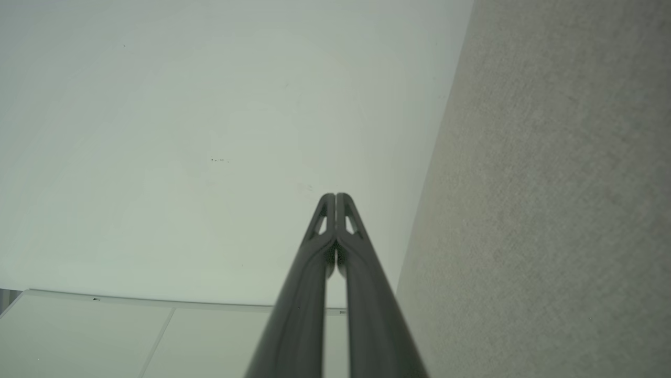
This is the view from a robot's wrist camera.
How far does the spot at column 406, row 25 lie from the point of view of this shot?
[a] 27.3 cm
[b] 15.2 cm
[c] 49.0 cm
[c]

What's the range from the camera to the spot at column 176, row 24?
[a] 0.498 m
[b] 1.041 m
[a]

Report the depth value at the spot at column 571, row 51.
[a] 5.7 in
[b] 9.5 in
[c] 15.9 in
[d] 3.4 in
[a]

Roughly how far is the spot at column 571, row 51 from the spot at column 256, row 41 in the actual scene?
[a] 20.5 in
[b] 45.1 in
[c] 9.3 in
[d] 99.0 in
[a]

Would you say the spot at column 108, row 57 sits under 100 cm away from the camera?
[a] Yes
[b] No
[a]

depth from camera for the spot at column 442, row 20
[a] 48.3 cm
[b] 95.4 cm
[a]

